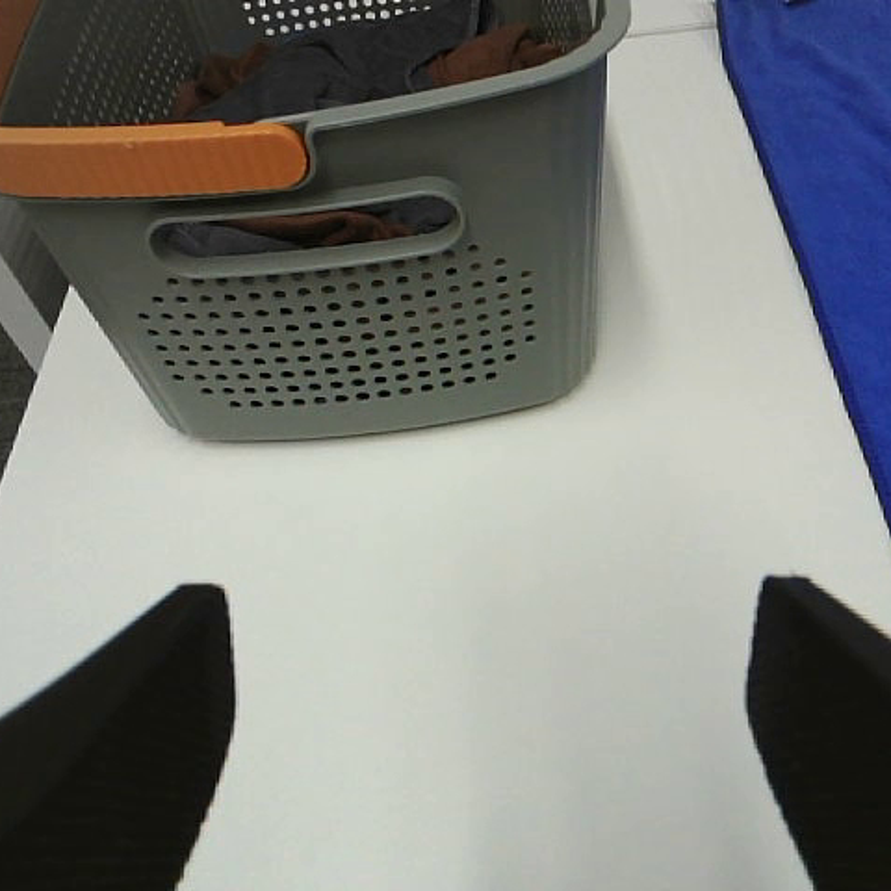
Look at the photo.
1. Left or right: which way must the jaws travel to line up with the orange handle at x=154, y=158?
Hmm, left.
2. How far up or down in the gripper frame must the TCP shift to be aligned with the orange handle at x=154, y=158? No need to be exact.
Jog 4 cm up.
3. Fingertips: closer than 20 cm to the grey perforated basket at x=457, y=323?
no
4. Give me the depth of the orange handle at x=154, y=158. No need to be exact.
I'd say 31 cm.
